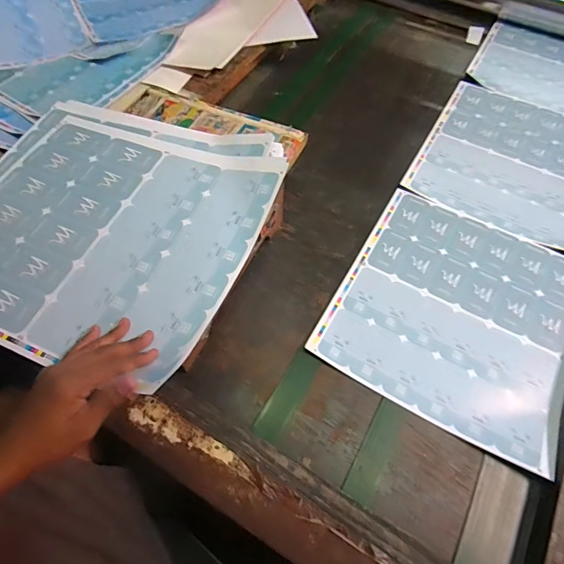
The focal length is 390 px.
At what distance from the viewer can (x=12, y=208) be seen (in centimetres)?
52.6

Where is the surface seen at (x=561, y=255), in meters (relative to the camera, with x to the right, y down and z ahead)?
(0.492, -0.047, 0.730)

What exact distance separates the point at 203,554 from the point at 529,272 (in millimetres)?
713

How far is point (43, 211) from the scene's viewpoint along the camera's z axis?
526 mm

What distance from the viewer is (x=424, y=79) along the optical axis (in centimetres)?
99.3

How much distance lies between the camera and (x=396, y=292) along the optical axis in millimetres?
680

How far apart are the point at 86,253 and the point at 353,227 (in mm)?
465

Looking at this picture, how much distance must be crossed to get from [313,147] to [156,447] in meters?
0.650

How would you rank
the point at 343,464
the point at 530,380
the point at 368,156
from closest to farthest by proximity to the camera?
the point at 343,464, the point at 530,380, the point at 368,156

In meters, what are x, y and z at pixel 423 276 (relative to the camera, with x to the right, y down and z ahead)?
(0.242, -0.009, 0.697)

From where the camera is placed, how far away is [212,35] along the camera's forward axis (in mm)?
820

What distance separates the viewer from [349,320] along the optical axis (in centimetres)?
64.5

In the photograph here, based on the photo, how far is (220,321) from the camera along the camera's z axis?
25.06 inches

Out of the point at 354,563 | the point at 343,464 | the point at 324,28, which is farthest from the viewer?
the point at 324,28

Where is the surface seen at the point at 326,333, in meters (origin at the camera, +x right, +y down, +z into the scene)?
(0.069, 0.083, 0.628)

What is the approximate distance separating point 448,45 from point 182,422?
1.130 metres

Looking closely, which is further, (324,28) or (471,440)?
(324,28)

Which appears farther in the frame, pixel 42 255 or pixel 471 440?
pixel 471 440

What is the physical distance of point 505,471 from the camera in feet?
1.776

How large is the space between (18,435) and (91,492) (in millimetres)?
205

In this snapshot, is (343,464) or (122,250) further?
(343,464)

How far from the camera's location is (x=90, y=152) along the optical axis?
0.586 m

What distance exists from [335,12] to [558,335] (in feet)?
3.146
